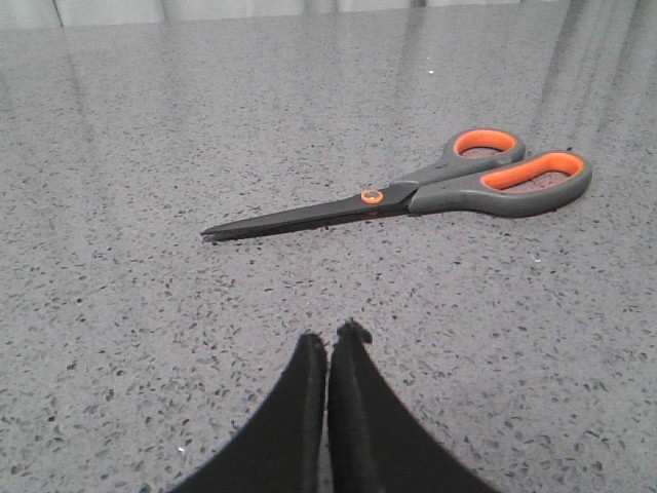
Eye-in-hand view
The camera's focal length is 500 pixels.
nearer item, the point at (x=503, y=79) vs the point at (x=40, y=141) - the point at (x=40, y=141)
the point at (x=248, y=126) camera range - 33 centimetres
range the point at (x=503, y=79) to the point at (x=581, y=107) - 7 centimetres
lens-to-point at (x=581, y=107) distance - 35 centimetres
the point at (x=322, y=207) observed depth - 24 centimetres
